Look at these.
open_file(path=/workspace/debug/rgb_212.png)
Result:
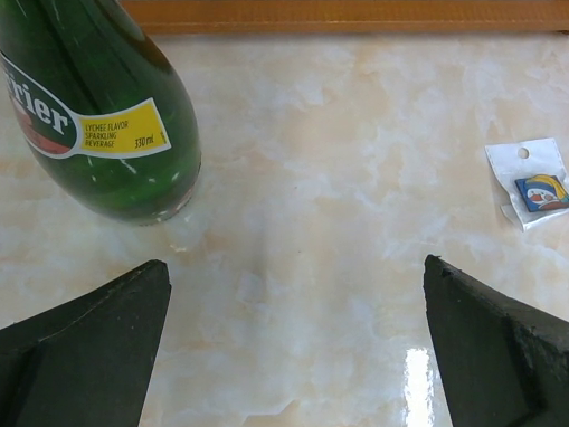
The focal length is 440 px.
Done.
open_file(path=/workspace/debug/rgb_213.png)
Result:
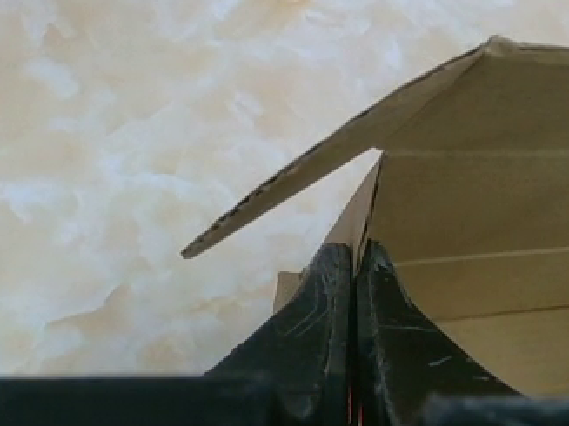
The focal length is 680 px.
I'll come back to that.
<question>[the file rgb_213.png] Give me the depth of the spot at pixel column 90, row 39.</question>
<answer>0.302 m.</answer>
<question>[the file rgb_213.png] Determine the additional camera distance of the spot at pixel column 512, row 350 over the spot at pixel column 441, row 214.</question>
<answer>0.084 m.</answer>
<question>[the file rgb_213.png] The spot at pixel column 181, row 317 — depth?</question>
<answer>0.245 m.</answer>
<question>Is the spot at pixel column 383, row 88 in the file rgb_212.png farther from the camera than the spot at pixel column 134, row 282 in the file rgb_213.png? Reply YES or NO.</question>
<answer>YES.</answer>
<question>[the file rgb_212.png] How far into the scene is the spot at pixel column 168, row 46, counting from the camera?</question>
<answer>0.281 m.</answer>
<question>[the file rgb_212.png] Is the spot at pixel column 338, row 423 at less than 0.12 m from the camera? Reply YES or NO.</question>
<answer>NO.</answer>
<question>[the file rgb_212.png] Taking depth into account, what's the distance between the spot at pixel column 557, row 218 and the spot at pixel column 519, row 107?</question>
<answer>0.082 m.</answer>
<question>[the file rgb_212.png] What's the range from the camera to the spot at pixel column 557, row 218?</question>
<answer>0.283 m.</answer>
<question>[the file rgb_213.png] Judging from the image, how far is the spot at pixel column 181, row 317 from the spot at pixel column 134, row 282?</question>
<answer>0.021 m.</answer>
